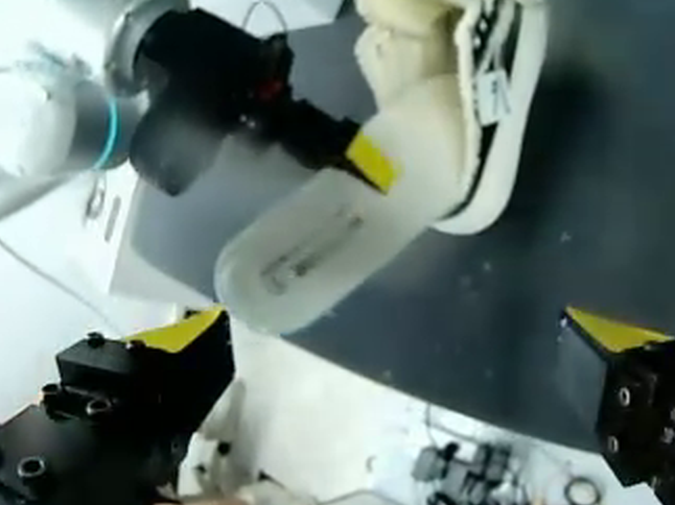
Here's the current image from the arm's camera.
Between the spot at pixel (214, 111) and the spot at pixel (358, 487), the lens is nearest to the spot at pixel (214, 111).
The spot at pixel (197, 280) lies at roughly 56.7 cm from the camera.
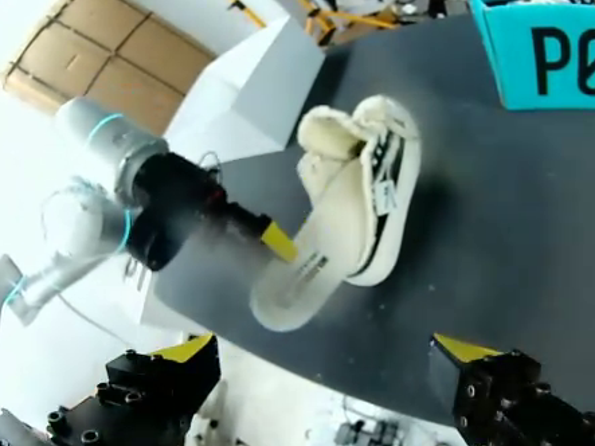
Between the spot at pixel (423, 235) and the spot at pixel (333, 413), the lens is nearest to the spot at pixel (423, 235).
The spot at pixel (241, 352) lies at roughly 143.9 cm from the camera.
